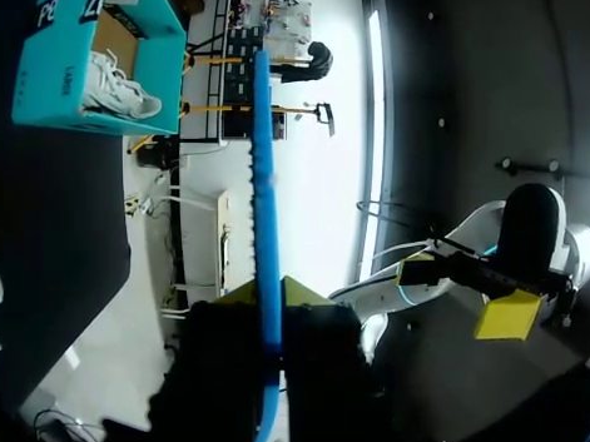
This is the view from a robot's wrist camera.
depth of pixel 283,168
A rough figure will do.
That's 3.07 meters.
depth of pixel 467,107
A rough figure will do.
That's 2.30 meters.
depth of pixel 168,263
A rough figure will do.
That's 2.97 meters.
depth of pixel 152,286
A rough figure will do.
That's 2.45 meters.
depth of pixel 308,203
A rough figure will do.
That's 3.22 meters.
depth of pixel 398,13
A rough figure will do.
That's 2.47 meters.
